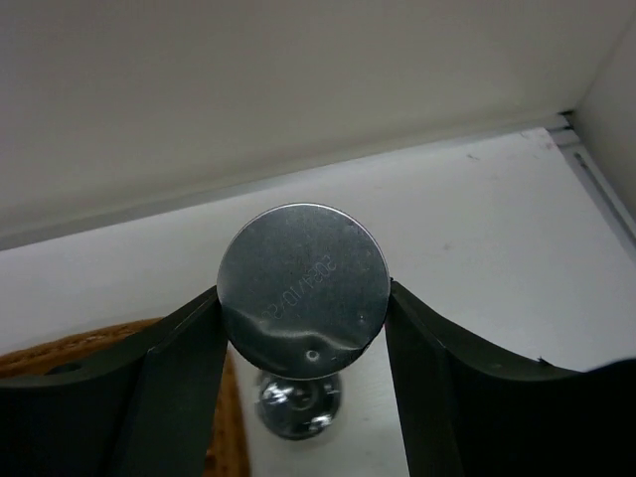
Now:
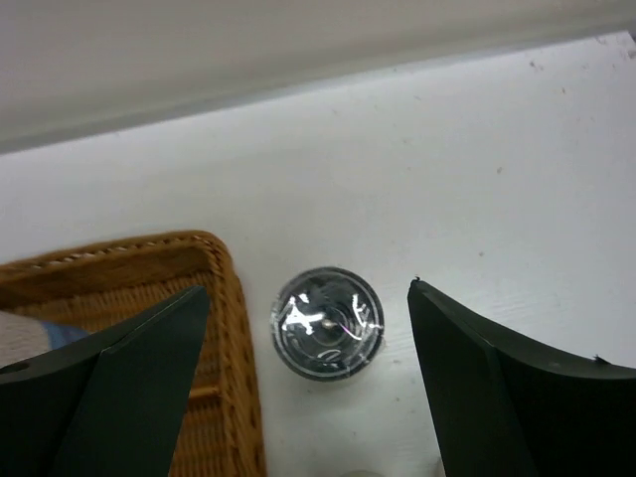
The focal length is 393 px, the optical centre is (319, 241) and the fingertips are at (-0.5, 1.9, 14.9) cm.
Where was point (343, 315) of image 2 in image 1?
[312, 384]
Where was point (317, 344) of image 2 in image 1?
[290, 410]
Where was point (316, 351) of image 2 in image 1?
[289, 416]
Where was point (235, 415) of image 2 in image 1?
[227, 474]
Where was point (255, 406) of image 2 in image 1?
[245, 466]
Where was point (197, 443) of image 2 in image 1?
out of view
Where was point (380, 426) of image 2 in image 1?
out of view
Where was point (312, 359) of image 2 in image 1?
[285, 424]
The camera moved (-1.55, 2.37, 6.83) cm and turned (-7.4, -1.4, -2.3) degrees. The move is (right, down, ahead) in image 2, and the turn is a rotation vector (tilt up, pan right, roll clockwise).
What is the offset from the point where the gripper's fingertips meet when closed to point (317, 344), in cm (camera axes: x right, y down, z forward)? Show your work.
In image 1: (290, 410)
Lens distortion: small
Corrected for the turn = (290, 410) rotated by (7.4, 1.4, 2.3) degrees = (295, 351)
Parallax in x = 295 − 317 = -22 px
Pixels from centre = 295 − 319 = -24 px
Depth = (focal length × move right − pixels from centre × move ahead) ÷ parallax = (393 × (-1.55) − (-24) × 6.83) ÷ (-22) = (-609.15 − (-163.92)) ÷ (-22) = -445.23 ÷ (-22) = 20.2 cm
Right of the camera = (x − centre x) × depth ÷ focal length = (317 − 319) × 20.2 ÷ 393 = -0.1 cm
Down from the camera = (y − centre y) × depth ÷ focal length = (344 − 241) × 20.2 ÷ 393 = 5.3 cm
Offset = (right, down, depth) − fingertips = (-0.1, 5.3, 20.2) − (-0.5, 1.9, 14.9) = (0.4, 3.4, 5.3) cm
Between the fingers? no
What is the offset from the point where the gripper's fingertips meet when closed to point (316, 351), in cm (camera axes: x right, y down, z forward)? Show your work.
In image 1: (289, 416)
Lens distortion: small
Corrected for the turn = (289, 416) rotated by (7.4, 1.4, 2.3) degrees = (294, 357)
Parallax in x = 294 − 316 = -22 px
Pixels from centre = 294 − 319 = -25 px
Depth = (focal length × move right − pixels from centre × move ahead) ÷ parallax = (393 × (-1.55) − (-25) × 6.83) ÷ (-22) = (-609.15 − (-170.75)) ÷ (-22) = -438.4 ÷ (-22) = 19.9 cm
Right of the camera = (x − centre x) × depth ÷ focal length = (316 − 319) × 19.9 ÷ 393 = -0.2 cm
Down from the camera = (y − centre y) × depth ÷ focal length = (351 − 241) × 19.9 ÷ 393 = 5.6 cm
Offset = (right, down, depth) − fingertips = (-0.2, 5.6, 19.9) − (-0.5, 1.9, 14.9) = (0.3, 3.7, 5.0) cm
Between the fingers? no
